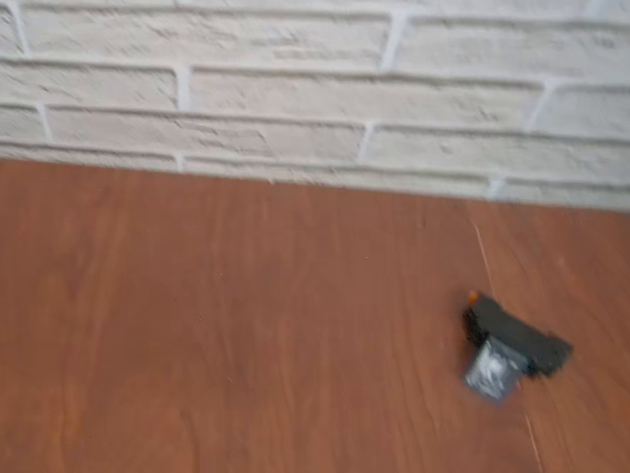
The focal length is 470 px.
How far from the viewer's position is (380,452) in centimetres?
35.3

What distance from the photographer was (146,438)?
1.043ft

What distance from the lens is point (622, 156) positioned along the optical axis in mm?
520

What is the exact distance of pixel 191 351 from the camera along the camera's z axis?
36.8cm

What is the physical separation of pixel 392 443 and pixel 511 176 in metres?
0.283

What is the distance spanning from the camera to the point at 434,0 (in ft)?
1.320

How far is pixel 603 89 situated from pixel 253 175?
0.972ft

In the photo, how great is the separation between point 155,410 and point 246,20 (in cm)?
30.1

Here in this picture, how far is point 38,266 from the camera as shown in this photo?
0.386m

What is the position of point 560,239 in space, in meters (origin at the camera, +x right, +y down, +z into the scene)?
(0.215, 0.005, 0.517)

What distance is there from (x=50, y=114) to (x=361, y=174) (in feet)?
1.062

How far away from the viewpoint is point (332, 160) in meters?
0.498

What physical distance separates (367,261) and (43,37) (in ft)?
1.145

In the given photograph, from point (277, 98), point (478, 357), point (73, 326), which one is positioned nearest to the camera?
point (73, 326)

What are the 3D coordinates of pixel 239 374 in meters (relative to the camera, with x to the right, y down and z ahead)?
(-0.061, 0.102, 0.365)

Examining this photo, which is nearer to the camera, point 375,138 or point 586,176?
point 375,138

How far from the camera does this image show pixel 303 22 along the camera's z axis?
402 mm

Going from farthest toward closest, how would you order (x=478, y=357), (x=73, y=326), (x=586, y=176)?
(x=586, y=176) > (x=478, y=357) > (x=73, y=326)

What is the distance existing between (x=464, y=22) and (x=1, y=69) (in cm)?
40.3

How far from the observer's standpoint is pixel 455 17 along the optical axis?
415 millimetres

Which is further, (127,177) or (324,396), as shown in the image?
(127,177)

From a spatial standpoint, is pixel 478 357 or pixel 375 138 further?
pixel 375 138

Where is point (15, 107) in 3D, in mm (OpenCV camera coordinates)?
(-302, -125, 424)
